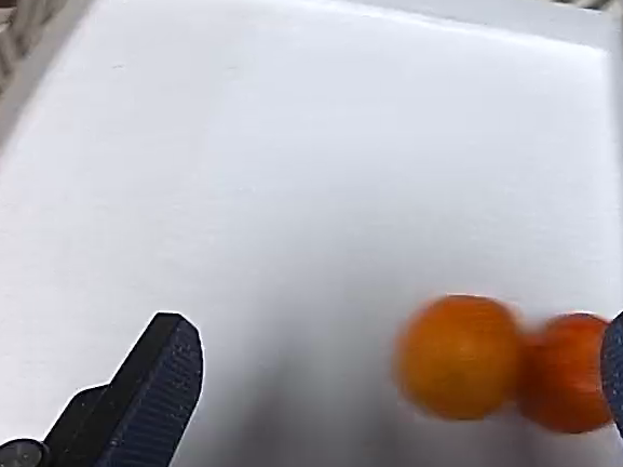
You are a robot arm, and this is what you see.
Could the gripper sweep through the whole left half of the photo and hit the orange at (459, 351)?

No

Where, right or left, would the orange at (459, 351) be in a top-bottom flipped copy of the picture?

Right

